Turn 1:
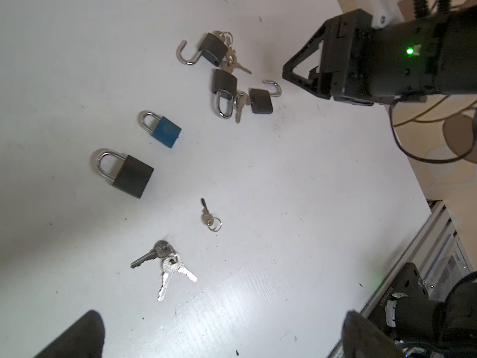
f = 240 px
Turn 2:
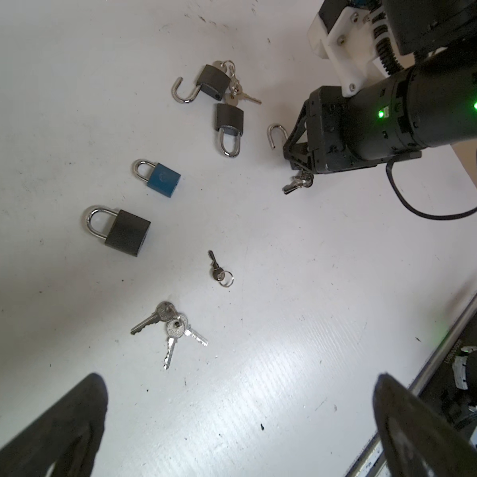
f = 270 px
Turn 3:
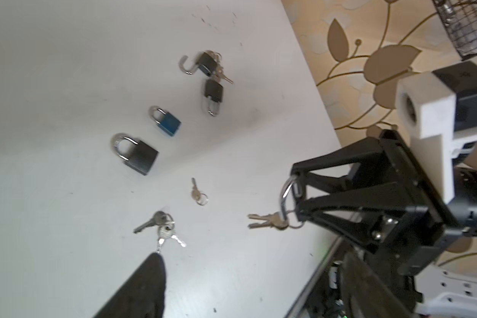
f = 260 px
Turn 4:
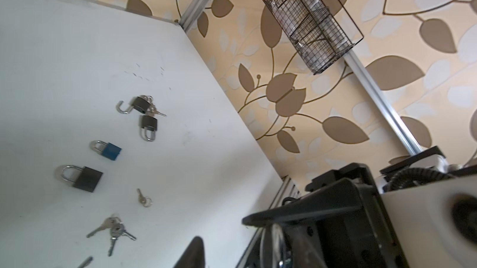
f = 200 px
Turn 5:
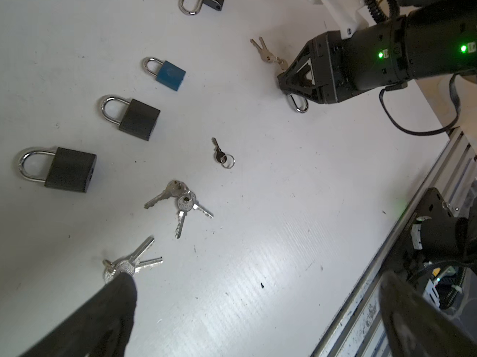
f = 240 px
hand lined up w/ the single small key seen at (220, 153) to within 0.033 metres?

No.

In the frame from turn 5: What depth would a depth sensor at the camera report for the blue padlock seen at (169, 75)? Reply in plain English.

Approximately 0.264 metres.

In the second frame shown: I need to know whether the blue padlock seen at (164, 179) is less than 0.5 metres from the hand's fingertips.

Yes.

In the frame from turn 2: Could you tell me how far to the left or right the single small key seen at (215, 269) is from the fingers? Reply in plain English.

Best guess: 0.023 metres left.

